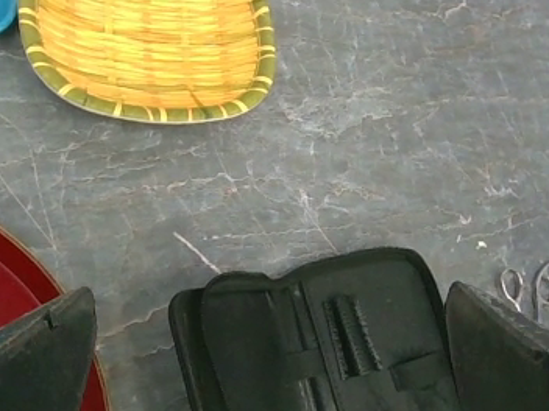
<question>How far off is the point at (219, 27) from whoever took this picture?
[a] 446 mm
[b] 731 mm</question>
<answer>a</answer>
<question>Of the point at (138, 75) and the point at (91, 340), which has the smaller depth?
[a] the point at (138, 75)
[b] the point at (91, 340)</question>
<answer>b</answer>
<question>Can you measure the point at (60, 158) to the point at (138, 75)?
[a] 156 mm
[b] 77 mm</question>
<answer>b</answer>
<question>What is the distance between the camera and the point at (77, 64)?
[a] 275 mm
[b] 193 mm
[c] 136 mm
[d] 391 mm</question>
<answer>d</answer>
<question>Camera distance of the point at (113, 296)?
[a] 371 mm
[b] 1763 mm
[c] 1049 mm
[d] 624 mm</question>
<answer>a</answer>
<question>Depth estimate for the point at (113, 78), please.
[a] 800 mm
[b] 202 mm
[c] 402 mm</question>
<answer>c</answer>
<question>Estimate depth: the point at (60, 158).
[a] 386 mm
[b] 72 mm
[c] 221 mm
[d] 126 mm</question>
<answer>a</answer>
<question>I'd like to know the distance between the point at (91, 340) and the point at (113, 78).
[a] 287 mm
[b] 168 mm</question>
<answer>a</answer>
